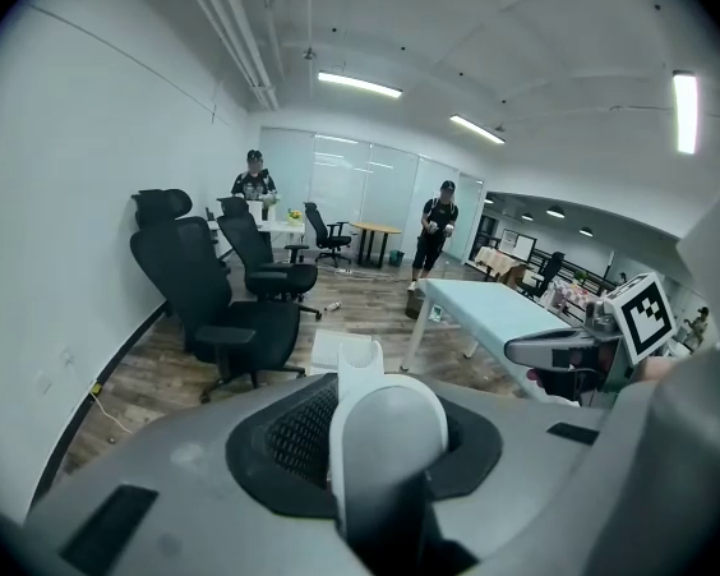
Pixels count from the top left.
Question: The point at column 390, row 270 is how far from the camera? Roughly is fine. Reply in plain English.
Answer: It's roughly 3.5 m from the lens.

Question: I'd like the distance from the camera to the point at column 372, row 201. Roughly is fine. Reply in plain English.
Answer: The point at column 372, row 201 sits about 3.6 m away.

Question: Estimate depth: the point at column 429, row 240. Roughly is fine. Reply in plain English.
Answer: Close to 2.4 m.

